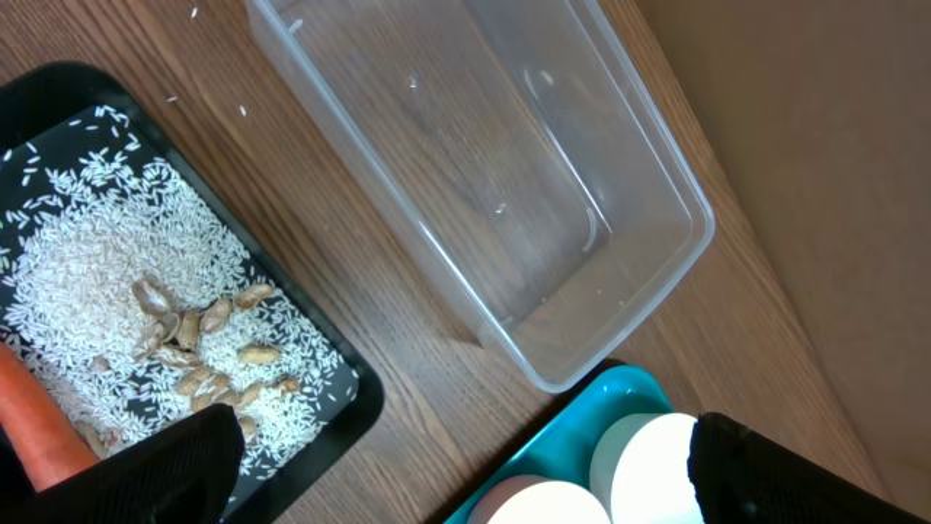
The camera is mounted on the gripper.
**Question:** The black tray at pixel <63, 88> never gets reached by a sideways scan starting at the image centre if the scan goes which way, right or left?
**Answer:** right

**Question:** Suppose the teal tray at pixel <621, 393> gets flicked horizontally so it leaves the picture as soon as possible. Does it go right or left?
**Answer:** right

